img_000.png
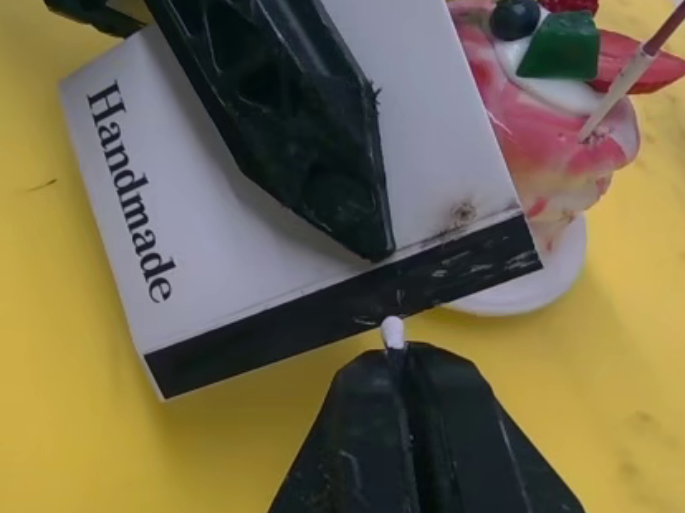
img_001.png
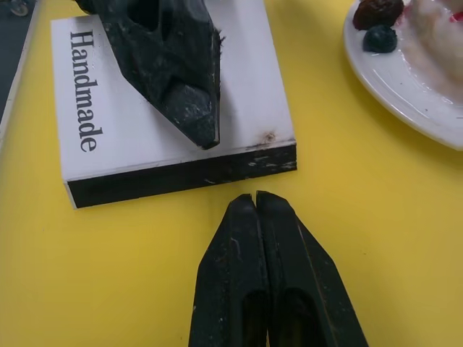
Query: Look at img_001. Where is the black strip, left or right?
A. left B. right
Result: A
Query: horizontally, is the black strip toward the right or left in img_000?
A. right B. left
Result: A
